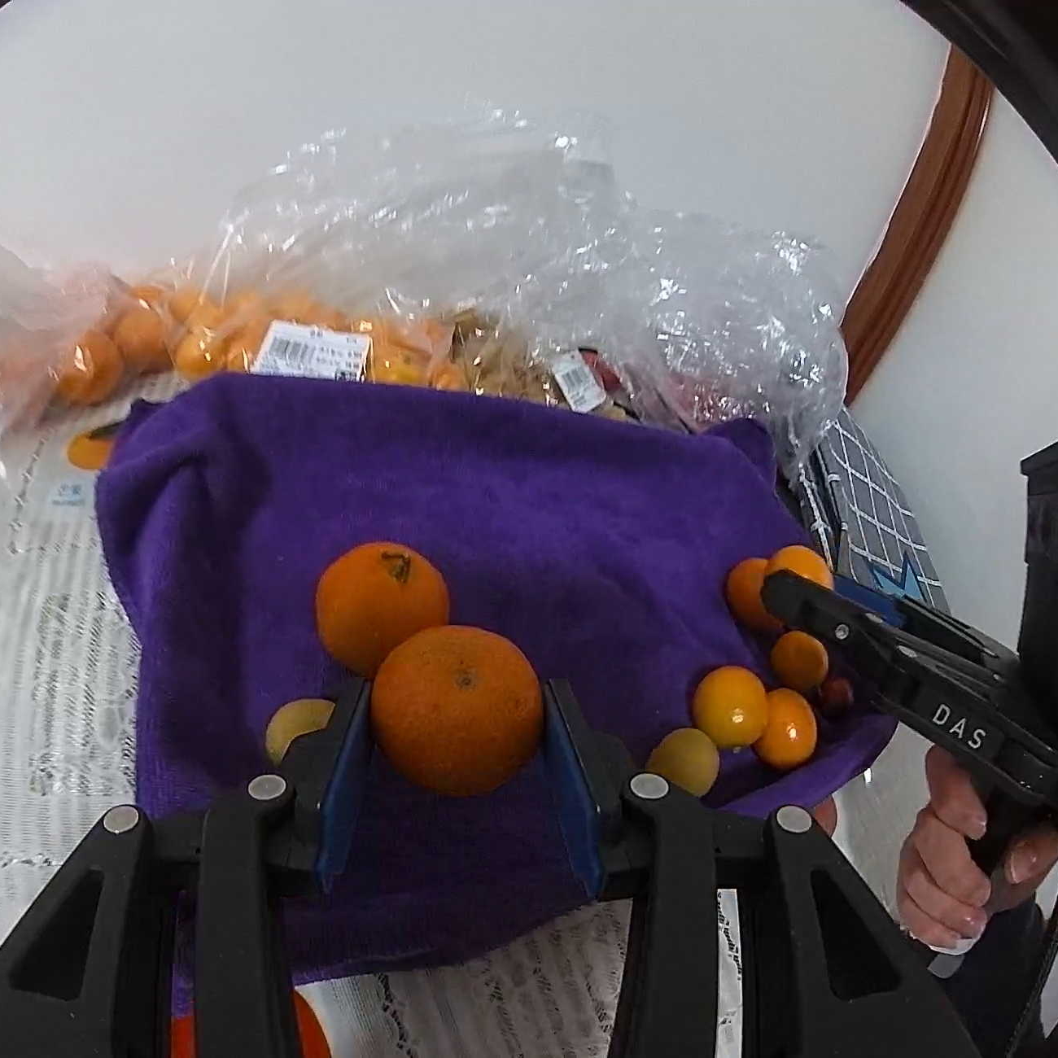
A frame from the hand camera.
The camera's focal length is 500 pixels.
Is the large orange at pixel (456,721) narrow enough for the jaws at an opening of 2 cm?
No.
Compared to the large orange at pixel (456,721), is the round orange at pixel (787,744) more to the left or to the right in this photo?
right
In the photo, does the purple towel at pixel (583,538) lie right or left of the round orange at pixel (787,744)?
left
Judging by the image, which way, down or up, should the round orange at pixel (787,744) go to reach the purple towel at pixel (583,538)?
up
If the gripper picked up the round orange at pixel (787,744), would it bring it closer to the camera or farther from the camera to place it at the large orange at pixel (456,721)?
closer
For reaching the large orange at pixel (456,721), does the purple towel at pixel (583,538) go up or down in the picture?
down
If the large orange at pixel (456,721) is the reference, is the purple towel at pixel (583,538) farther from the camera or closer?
farther
